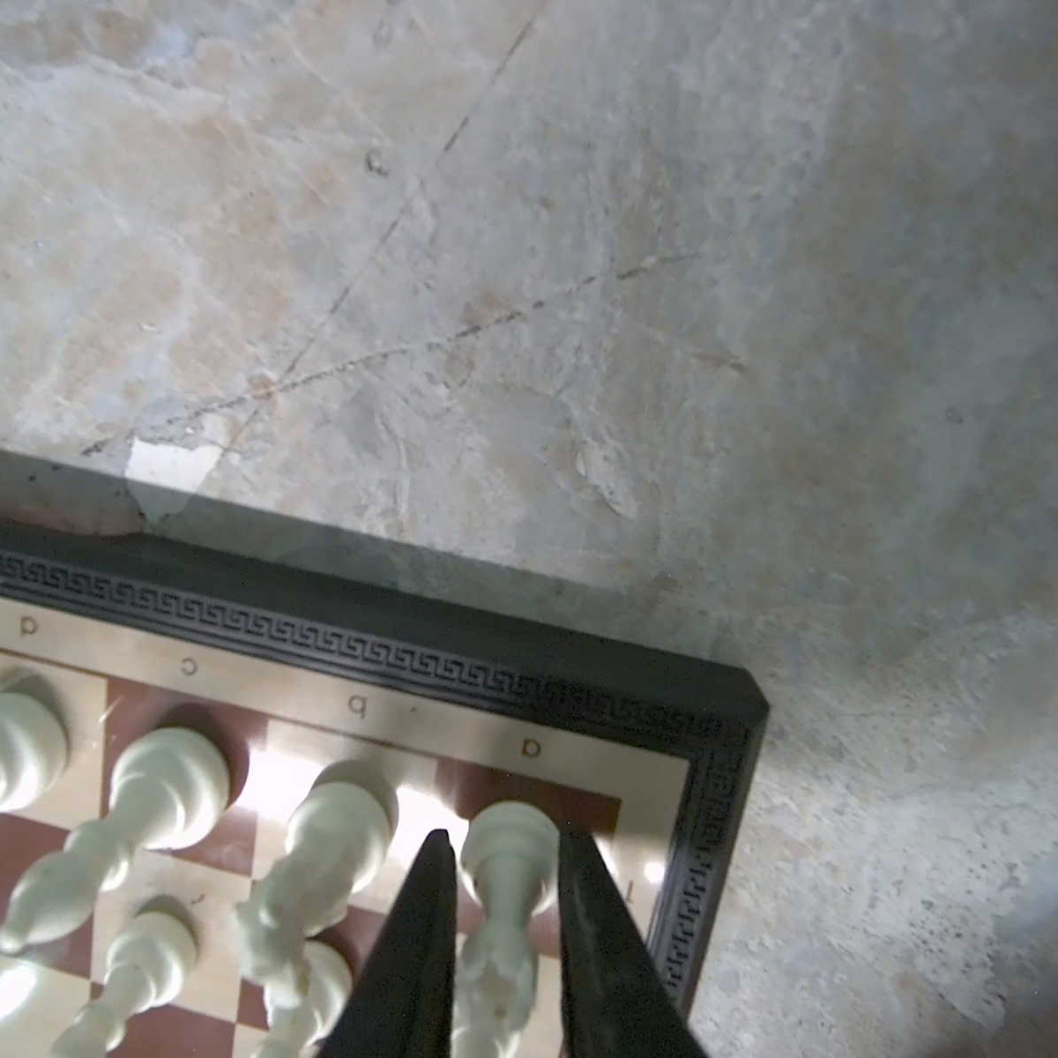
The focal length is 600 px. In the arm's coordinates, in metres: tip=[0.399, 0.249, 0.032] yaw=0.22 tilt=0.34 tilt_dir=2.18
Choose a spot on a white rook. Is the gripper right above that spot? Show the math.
White rook: at (505, 880)
Spot straight below the gripper: (496, 861)
Gap right in the picture ≈ 0.002 m
Gap up in the picture ≈ 0.000 m
Picture right, in the arm's axes = (cos(yaw), sin(yaw)) = (cos(0.22), sin(0.22)) = (0.976, 0.218)
Picture up, in the arm's axes = (-sin(yaw), cos(yaw)) = (-0.218, 0.976)
Move = gap right × picture right + gap up × picture up = 0.002 × (0.976, 0.218) + 0.000 × (-0.218, 0.976) = (0.002, 0.000) m
Target = tip + move = (0.399, 0.249) + (0.002, 0.000) = (0.401, 0.249) m
Length of the move = √(0.002² + 0.000²) = 0.002 m
Lined up (within 0.02 m)? 0.002 < 0.02, so yes
